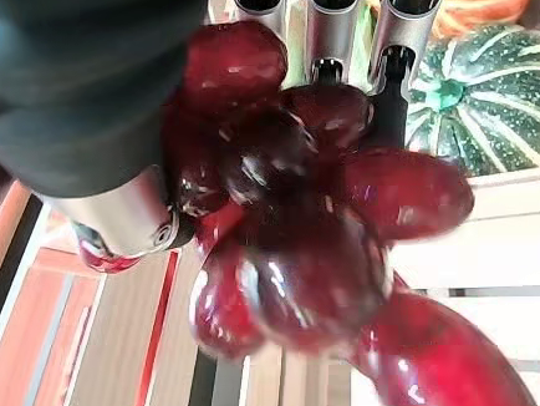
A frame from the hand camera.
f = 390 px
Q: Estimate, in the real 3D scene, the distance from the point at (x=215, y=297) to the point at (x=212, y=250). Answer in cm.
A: 1.3
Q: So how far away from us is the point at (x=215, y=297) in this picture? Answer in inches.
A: 3.4
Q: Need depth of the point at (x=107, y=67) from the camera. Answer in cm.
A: 4.9
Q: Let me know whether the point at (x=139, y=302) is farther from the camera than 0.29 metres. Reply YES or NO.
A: YES.
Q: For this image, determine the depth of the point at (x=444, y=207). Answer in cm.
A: 8.9
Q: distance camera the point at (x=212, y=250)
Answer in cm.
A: 9.6
